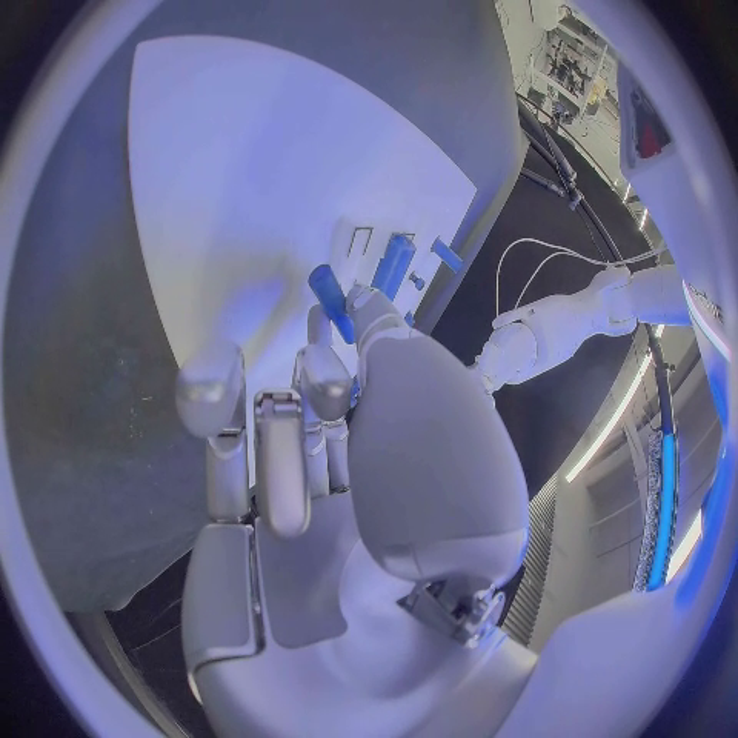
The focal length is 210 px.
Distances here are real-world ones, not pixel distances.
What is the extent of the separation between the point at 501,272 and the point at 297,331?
744mm

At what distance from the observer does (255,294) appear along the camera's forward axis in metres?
0.109

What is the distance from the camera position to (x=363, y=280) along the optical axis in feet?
0.572

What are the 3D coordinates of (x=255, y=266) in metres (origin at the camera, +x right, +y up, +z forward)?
(-0.057, 0.044, 0.098)

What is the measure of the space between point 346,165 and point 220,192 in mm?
70

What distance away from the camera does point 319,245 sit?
12.3 centimetres

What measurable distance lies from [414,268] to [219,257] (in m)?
0.233

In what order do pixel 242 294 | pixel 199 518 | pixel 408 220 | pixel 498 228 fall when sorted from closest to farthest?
1. pixel 242 294
2. pixel 408 220
3. pixel 199 518
4. pixel 498 228

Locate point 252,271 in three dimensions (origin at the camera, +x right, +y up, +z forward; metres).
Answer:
(-0.058, 0.042, 0.099)

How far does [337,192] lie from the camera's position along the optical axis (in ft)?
0.348

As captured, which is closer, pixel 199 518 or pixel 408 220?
pixel 408 220

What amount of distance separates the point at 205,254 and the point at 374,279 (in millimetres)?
129

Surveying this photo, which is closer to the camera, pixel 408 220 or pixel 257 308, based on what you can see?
pixel 257 308

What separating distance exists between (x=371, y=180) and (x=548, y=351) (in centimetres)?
38.1

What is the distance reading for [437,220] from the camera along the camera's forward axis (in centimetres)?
22.6

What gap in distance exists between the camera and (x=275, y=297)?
123mm

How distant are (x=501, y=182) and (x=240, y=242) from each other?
0.553m

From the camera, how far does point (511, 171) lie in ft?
1.139

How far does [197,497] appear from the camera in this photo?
0.192 m

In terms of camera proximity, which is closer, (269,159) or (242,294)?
(269,159)

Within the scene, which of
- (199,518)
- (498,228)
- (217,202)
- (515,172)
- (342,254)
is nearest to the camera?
(217,202)

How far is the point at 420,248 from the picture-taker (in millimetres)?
233

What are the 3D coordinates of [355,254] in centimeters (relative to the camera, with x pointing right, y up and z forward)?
(-0.4, 6.9, 14.7)
